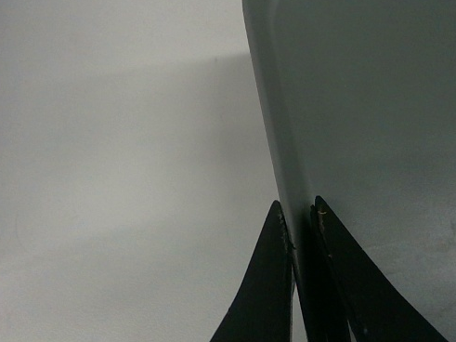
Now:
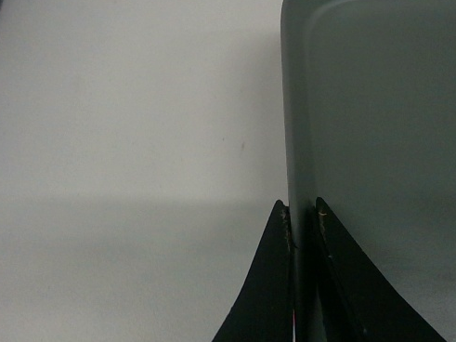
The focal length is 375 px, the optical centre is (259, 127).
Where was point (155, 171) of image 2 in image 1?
[132, 96]
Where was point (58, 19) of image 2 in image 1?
[10, 0]
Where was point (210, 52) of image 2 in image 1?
[152, 5]
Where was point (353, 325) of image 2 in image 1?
on the gripper
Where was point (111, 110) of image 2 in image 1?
[83, 61]
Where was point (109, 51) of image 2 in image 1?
[66, 18]
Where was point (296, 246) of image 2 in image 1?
on the gripper
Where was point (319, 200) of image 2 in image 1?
on the gripper
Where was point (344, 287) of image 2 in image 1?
on the gripper
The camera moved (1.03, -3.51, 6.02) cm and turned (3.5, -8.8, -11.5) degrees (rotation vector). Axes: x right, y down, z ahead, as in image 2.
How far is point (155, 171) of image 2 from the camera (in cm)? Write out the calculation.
In image 1: (132, 96)
Lens distortion: small
With the camera's turn undone = (132, 96) rotated by (-3.5, 8.8, 11.5) degrees = (200, 102)
Shift in y = 102 - 171 = -69 px
Pixels from centre = 102 - 127 = -25 px
Depth = (focal length × move down - pixels from centre × move ahead) / shift = (375 × (-3.51) - (-25) × 6.02) / (-69) = (-1316.25 - (-150.5)) / (-69) = -1165.75 / (-69) = 16.9 cm
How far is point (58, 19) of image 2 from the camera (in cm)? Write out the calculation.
In image 1: (10, 0)
Lens distortion: small
With the camera's turn undone = (10, 0) rotated by (-3.5, 8.8, 11.5) degrees = (114, -3)
Shift in x = 114 - 58 = 56 px
Pixels from centre = 114 - 259 = -145 px
Depth = (focal length × move right - pixels from centre × move ahead) / shift = (375 × 1.03 - (-145) × 6.02) / 56 = (386.25 - (-872.9)) / 56 = 1259.15 / 56 = 22.5 cm
